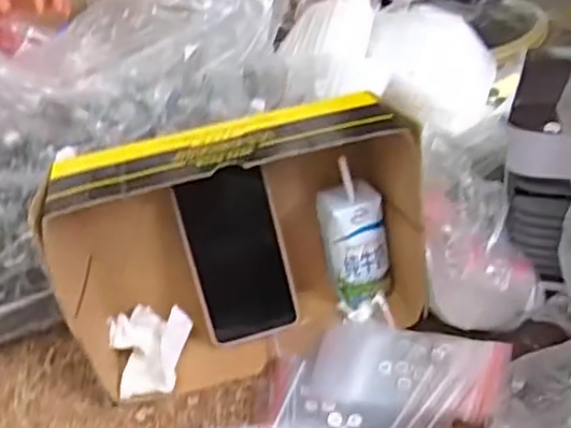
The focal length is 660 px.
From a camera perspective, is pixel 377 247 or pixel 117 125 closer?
pixel 377 247

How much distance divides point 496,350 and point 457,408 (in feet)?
0.207

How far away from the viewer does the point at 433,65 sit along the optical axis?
0.826 metres

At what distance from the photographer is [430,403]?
490 millimetres

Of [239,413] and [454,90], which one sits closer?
[239,413]

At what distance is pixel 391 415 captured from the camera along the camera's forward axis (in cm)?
48.8

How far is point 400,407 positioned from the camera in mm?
493

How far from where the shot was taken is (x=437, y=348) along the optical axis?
52.9 cm

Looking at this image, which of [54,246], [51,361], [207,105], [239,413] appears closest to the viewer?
[54,246]

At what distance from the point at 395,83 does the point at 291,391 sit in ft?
1.399

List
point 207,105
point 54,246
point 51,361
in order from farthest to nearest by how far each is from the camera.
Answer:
point 207,105
point 51,361
point 54,246

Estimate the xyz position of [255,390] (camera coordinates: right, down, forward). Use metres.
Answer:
(-0.024, 0.144, 0.534)

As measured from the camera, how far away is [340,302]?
592 millimetres

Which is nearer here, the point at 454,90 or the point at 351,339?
the point at 351,339

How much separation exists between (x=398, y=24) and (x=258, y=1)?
252 millimetres

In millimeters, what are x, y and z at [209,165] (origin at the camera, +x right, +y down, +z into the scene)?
(-55, -35, 471)

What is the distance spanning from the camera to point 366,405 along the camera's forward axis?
1.644 ft

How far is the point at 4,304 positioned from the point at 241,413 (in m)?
0.219

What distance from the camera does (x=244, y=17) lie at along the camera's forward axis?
0.648 m

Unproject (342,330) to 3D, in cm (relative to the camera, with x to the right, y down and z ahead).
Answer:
(4.9, 9.9, 55.9)

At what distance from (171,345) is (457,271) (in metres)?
0.234

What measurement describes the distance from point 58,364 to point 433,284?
34.0 cm

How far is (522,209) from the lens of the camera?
0.564 metres
